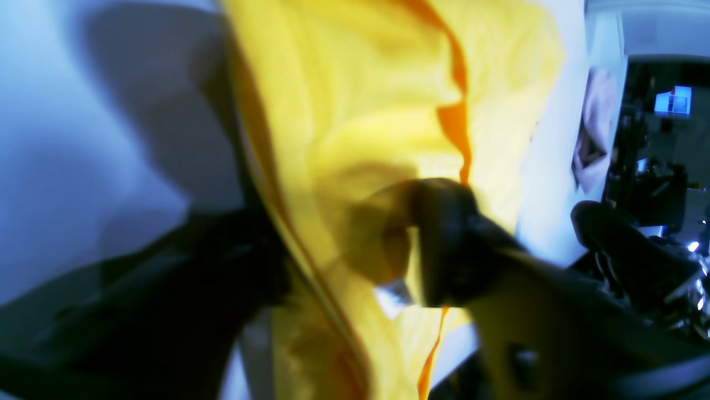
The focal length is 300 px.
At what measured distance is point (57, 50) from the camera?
0.063 m

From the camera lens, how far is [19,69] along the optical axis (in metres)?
0.059

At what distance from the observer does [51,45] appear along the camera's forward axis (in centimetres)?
6.2
